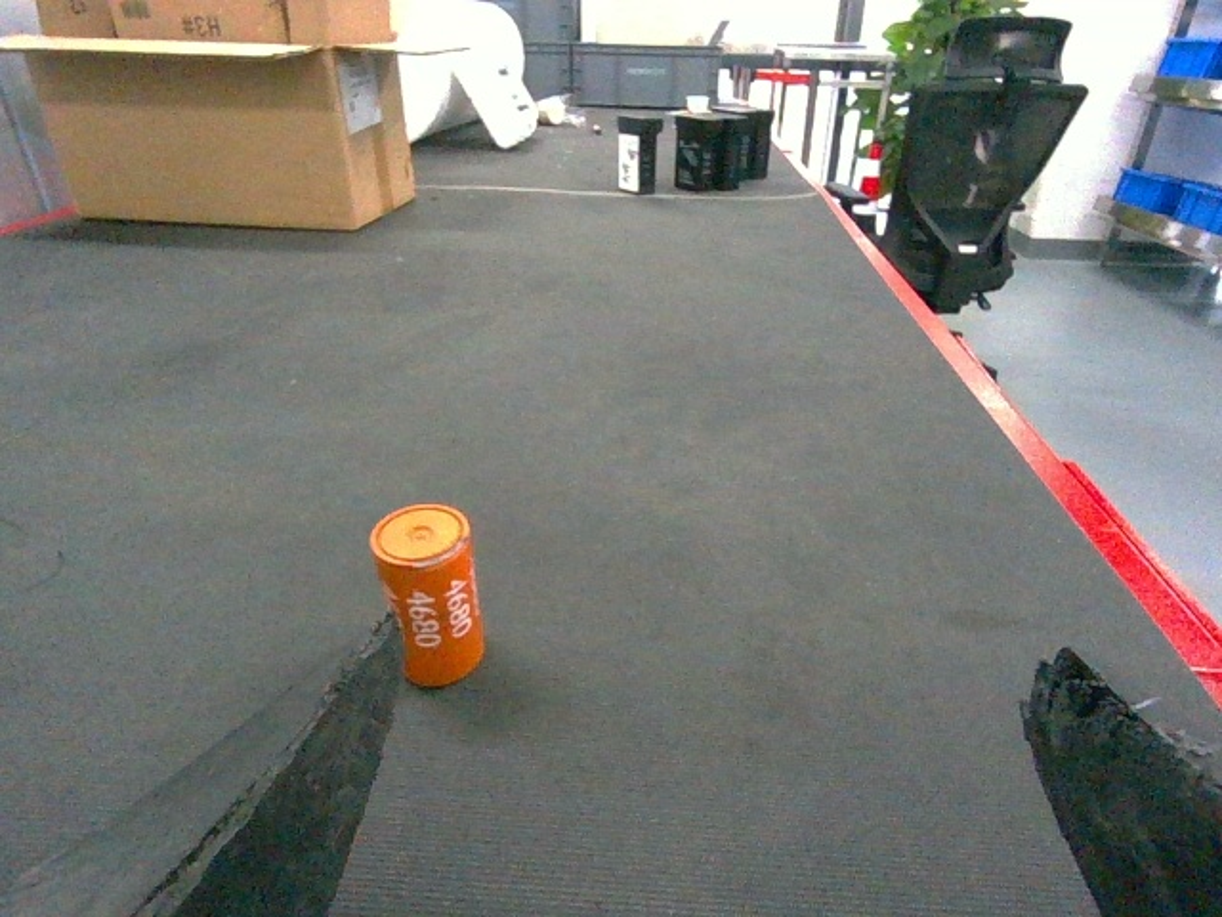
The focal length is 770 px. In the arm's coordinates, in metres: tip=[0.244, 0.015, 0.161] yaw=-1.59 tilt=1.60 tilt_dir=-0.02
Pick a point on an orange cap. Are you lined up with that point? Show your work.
Orange cap: pixel (426, 597)
Where the gripper would land if lowered vertically: below the image
Gap right in the image ~ -0.101 m
Gap up in the image ~ 0.201 m
Image right, in the arm's axes = (cos(yaw), sin(yaw)) = (cos(-1.59), sin(-1.59)) = (-0.019, -1.000)
Image up, in the arm's axes = (-sin(yaw), cos(yaw)) = (1.000, -0.019)
Move = gap right * image right + gap up * image up = -0.101 * (-0.019, -1.000) + 0.201 * (1.000, -0.019) = (0.203, 0.097) m
Goal = tip + move = (0.244, 0.015) + (0.203, 0.097) = (0.447, 0.112) m
Length of the move = sqrt(0.203**2 + 0.097**2) = 0.225 m
Lined up (within 0.02 m)? 0.225 >= 0.02, so no
